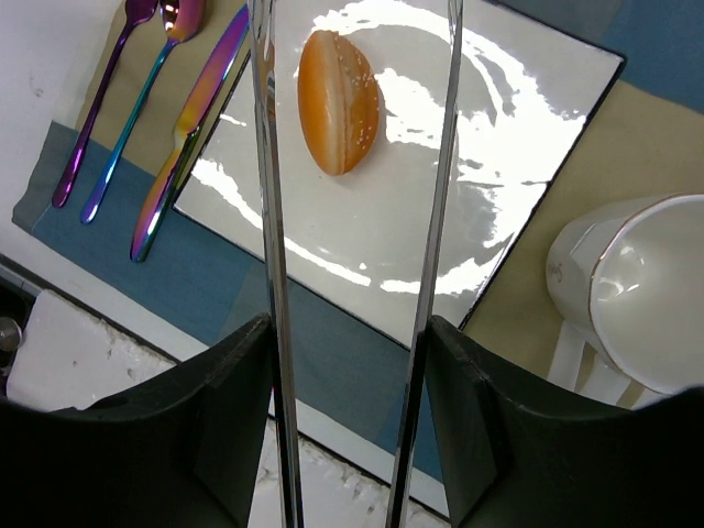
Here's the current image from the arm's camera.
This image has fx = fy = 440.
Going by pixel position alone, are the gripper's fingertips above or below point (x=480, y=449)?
Above.
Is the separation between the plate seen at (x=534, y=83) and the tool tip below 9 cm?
No.
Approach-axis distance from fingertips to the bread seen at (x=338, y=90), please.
Approximately 14.7 cm.
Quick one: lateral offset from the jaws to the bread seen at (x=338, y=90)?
Left: 0.7 cm.
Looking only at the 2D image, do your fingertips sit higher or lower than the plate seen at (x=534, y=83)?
Lower.
